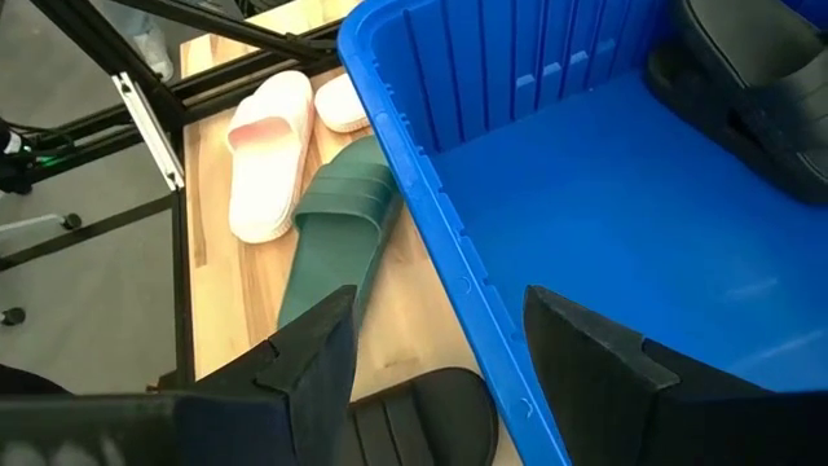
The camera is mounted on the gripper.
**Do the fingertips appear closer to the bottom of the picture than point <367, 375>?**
no

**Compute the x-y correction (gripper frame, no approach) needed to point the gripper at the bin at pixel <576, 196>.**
right 16.4 centimetres, down 6.8 centimetres

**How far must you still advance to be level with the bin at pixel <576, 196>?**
approx. 33.5 centimetres

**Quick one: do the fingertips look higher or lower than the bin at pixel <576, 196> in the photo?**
lower

